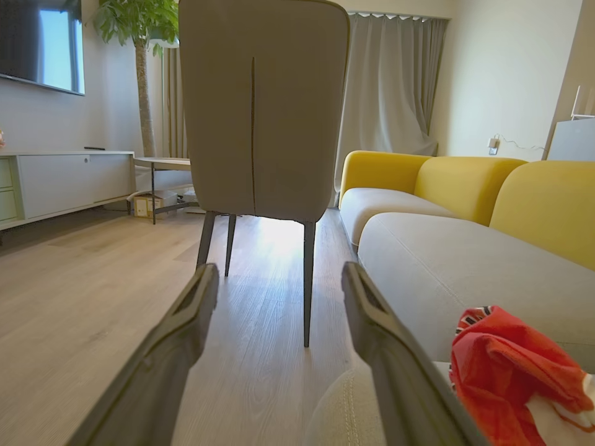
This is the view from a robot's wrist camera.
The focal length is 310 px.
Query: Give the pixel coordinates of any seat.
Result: 340,409
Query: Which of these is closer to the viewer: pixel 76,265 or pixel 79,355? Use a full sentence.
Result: Depth-wise, of pixel 76,265 and pixel 79,355, the nearer is pixel 79,355.
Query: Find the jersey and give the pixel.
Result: 501,365
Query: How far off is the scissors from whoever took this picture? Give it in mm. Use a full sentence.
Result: I can't find the scissors in this picture.
